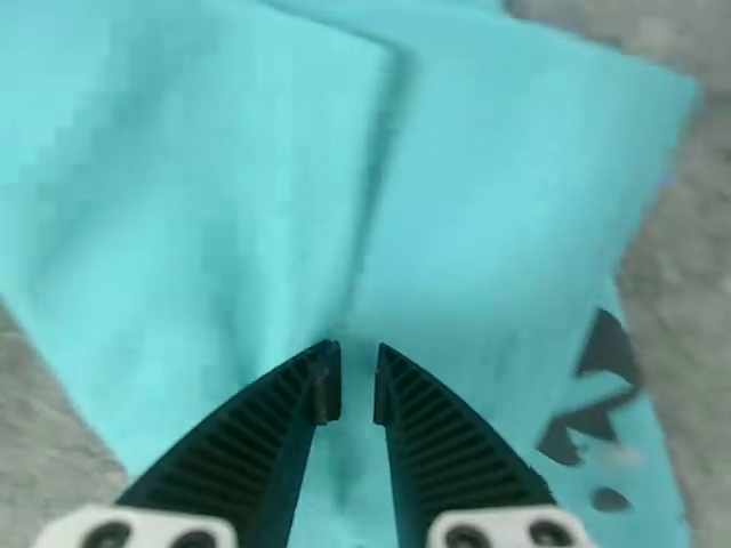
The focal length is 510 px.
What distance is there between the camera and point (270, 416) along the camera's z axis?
0.331 feet

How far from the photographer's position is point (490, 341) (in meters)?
0.133

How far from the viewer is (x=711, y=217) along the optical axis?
0.399 feet

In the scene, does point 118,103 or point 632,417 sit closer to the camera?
point 118,103

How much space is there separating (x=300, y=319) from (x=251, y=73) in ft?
0.189

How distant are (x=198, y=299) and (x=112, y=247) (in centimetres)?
2.3

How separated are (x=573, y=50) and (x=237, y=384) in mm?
112

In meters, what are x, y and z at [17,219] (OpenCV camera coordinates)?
(-0.082, -0.013, 0.118)

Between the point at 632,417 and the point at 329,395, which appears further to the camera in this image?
the point at 632,417

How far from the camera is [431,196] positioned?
12.0 centimetres

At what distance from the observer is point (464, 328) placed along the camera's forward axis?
0.429ft

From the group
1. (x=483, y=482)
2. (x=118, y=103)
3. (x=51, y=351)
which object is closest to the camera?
(x=483, y=482)

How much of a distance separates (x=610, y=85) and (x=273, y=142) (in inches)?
2.91

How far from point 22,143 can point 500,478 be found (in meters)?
0.120

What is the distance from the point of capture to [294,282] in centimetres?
12.6

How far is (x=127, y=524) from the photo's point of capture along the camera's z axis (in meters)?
0.071

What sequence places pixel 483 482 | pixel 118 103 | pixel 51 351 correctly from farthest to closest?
1. pixel 51 351
2. pixel 118 103
3. pixel 483 482

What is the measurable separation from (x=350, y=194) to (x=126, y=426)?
0.291 ft

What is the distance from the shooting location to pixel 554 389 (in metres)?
0.140

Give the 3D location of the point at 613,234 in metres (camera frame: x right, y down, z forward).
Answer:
(0.056, -0.010, 0.123)

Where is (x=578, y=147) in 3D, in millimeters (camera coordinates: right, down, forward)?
(45, -28, 115)

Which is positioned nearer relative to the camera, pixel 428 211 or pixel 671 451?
pixel 428 211

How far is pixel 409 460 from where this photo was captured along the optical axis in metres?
0.092
